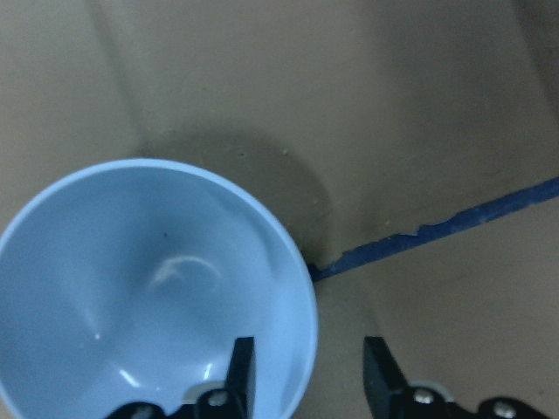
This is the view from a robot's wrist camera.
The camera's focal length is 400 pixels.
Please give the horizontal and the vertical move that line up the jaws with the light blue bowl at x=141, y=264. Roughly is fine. left: 8 cm; up: 3 cm
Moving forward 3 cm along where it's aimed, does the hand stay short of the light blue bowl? yes
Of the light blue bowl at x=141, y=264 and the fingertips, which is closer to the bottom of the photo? the fingertips
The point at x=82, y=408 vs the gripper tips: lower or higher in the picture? lower
